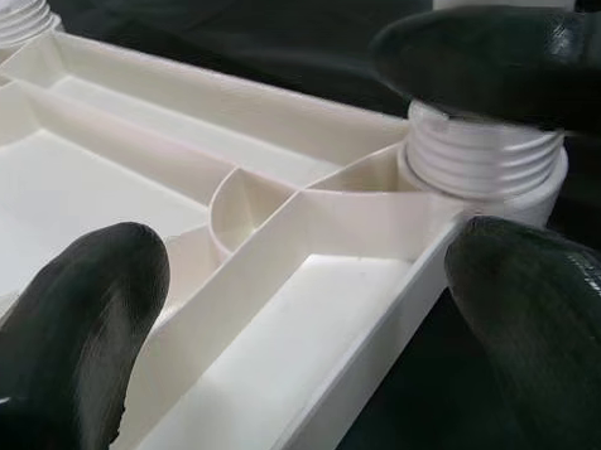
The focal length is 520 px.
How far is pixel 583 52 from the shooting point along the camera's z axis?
0.094 m

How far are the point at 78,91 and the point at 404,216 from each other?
25.0cm

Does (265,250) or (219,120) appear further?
(219,120)

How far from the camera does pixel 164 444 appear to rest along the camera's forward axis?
0.145m

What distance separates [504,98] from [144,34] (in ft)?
1.106

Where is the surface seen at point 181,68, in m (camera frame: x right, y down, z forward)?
(-0.062, -0.081, 0.259)

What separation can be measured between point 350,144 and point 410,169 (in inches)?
1.95

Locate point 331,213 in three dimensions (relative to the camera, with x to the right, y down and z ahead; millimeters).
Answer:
(10, -4, 178)

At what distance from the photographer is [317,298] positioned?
173 mm

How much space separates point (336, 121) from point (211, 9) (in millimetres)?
247

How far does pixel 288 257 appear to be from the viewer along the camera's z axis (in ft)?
0.587

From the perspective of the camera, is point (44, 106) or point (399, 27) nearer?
point (399, 27)

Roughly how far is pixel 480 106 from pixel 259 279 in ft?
0.305

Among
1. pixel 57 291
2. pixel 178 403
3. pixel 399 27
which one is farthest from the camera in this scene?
pixel 178 403

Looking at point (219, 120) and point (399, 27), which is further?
point (219, 120)

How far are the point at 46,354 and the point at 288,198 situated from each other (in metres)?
0.129

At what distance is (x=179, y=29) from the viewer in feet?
1.232

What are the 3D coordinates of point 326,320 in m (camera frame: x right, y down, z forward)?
(0.008, 0.031, 0.167)

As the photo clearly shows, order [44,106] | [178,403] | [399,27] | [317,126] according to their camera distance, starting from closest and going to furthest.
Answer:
[399,27]
[178,403]
[317,126]
[44,106]

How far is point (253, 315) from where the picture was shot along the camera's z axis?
17.1 centimetres

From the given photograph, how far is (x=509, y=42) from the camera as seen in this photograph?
0.099 m

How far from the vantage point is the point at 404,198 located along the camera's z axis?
166 mm

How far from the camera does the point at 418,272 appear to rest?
5.99 inches
